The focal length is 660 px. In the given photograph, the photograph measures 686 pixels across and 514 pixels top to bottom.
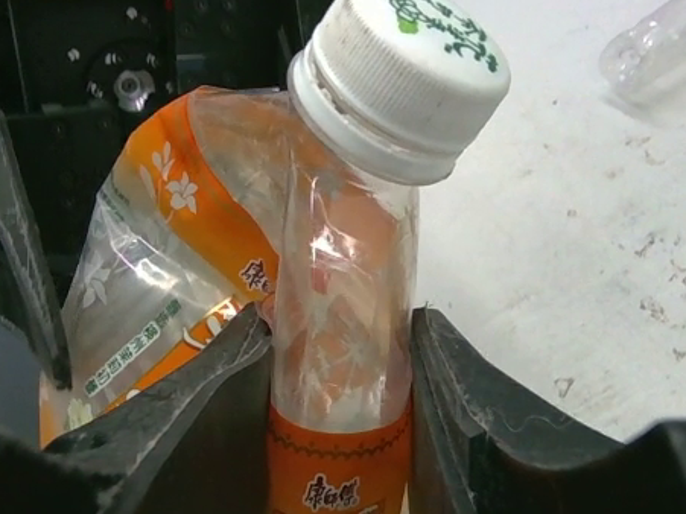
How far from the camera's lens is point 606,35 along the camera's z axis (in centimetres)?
60.2

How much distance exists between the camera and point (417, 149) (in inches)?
4.14

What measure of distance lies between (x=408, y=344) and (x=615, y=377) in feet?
1.099

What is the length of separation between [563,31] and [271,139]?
57.8 centimetres

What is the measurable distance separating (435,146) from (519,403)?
0.042 meters

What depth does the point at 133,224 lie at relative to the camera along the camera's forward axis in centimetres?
15.6

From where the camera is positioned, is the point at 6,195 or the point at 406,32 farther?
the point at 6,195

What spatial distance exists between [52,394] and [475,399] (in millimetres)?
126

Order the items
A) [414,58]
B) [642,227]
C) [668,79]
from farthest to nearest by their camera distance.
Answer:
[668,79] → [642,227] → [414,58]

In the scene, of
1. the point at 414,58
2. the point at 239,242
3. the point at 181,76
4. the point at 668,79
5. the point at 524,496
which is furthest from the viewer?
the point at 668,79

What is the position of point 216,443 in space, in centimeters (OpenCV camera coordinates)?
(-1.6, 2.4, 8.6)

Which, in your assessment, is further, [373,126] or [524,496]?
[373,126]

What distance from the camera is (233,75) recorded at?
0.232 m

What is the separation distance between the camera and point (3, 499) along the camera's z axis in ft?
0.129

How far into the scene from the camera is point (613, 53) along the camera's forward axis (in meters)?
0.511

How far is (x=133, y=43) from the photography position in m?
0.223

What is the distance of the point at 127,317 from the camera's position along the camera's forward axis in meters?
0.157

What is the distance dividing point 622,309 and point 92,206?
1.147ft

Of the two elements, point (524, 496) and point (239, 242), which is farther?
point (239, 242)

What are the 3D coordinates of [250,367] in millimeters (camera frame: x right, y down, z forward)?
(-15, 18, 108)

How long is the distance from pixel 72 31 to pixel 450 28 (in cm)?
15.5

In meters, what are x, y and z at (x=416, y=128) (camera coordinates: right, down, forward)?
(0.011, -0.020, 0.101)

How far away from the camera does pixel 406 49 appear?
9.5 cm
